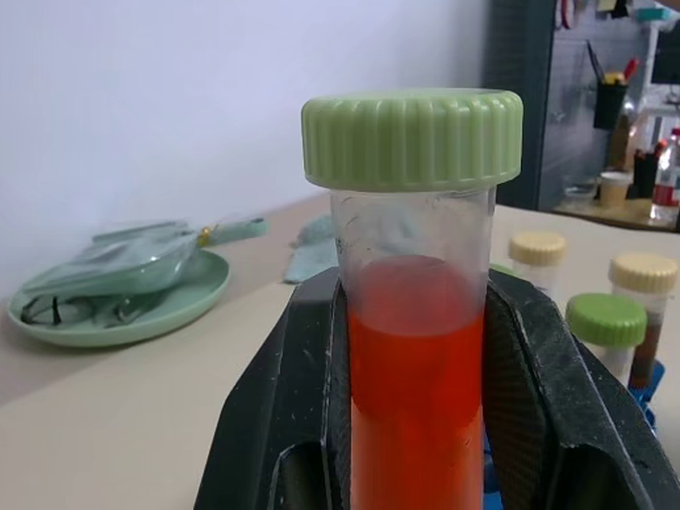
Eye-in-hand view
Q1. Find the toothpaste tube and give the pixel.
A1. Can't see any toothpaste tube.

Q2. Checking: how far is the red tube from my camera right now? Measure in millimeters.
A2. About 82 millimeters.

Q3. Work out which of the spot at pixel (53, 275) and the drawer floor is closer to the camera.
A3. No drawer floor in this image.

